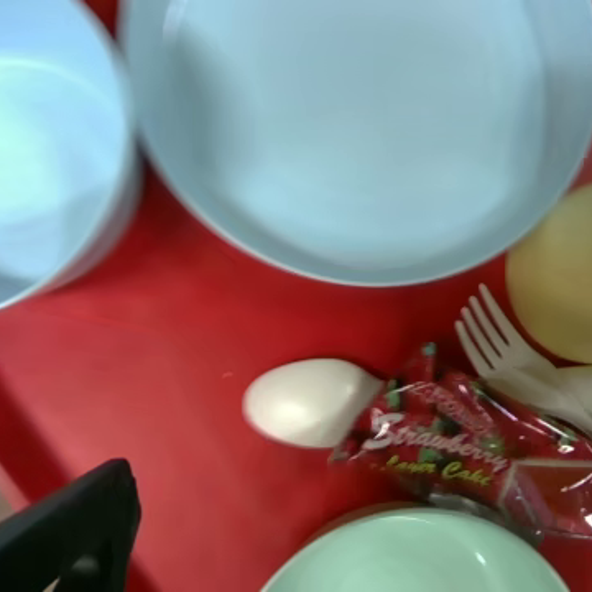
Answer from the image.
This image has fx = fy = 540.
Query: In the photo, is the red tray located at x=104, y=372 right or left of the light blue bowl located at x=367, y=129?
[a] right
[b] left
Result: [b]
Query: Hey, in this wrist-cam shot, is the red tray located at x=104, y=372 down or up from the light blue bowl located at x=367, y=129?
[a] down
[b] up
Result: [a]
